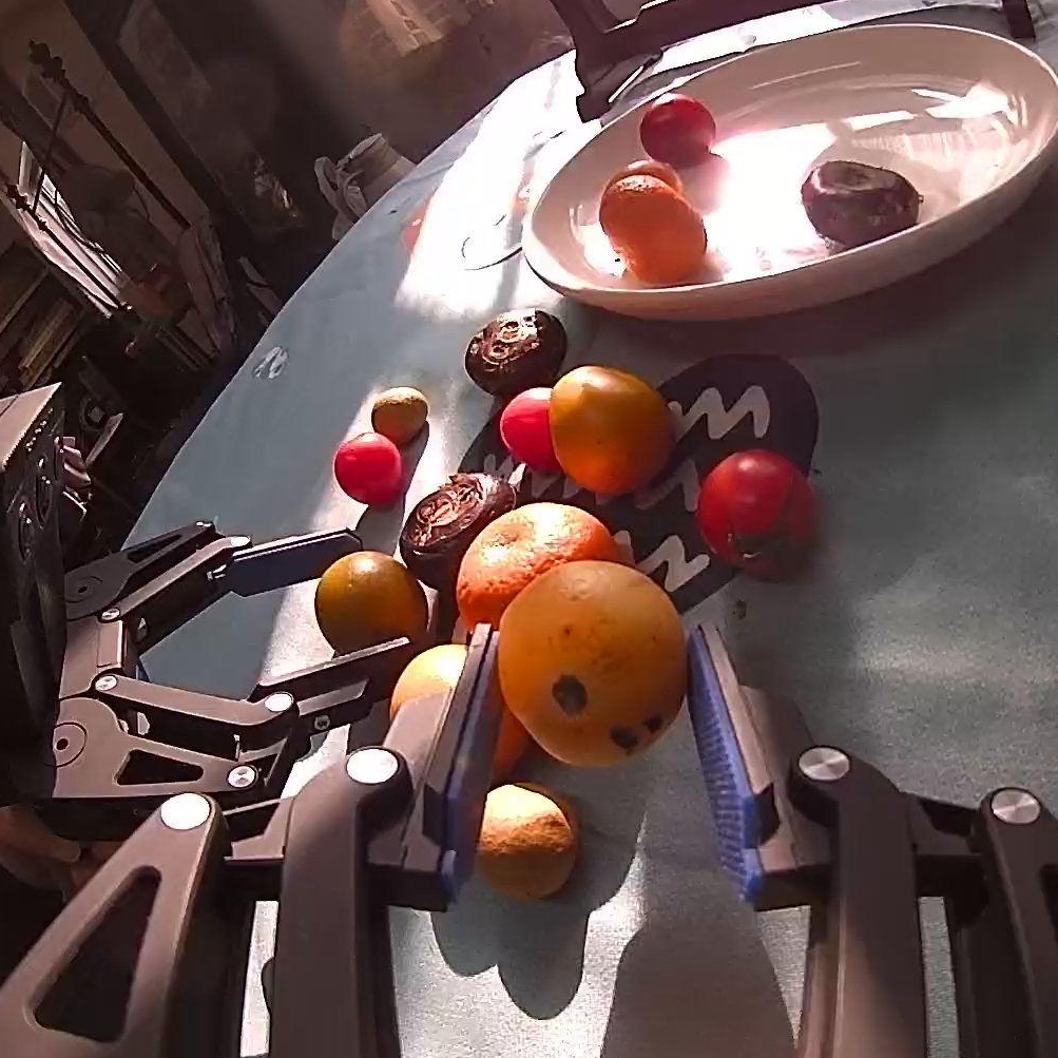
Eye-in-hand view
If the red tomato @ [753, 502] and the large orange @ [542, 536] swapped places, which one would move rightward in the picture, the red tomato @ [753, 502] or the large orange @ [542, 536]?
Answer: The large orange
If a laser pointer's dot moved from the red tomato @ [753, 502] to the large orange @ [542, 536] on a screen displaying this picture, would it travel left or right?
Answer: Left
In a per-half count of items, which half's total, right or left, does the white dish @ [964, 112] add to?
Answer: Right
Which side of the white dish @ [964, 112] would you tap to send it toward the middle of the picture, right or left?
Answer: Right
